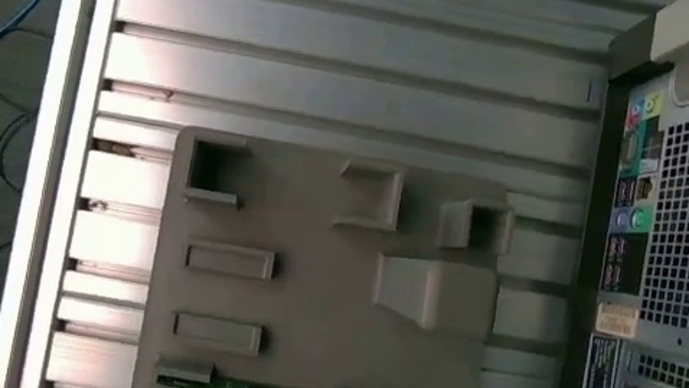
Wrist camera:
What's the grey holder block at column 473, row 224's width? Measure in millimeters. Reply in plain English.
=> A grasp on the grey holder block at column 473, row 224 requires a jaw opening of about 44 mm.
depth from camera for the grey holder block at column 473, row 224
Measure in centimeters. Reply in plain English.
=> The distance between the lens and the grey holder block at column 473, row 224 is 35.8 cm.
